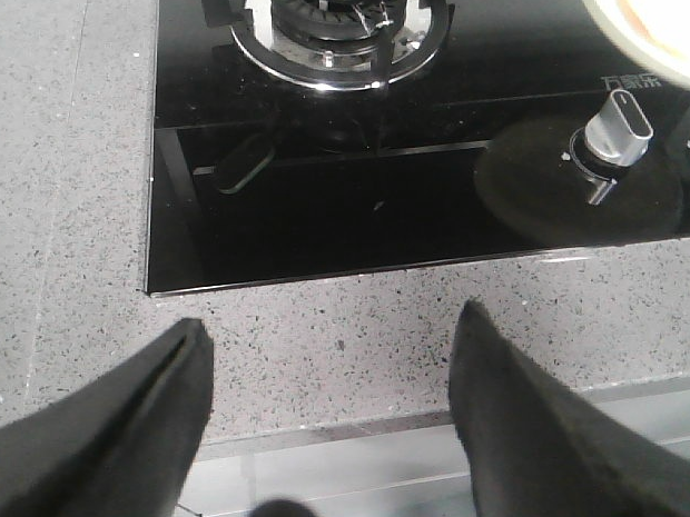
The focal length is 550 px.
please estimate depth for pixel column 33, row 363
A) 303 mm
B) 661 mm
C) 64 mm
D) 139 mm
A
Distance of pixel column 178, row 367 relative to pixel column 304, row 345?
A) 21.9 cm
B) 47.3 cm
A
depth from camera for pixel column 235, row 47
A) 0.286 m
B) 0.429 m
B
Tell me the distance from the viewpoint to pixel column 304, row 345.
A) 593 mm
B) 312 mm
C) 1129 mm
B
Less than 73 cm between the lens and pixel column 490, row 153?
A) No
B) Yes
B
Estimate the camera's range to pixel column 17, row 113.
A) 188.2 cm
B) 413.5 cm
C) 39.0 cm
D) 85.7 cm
C
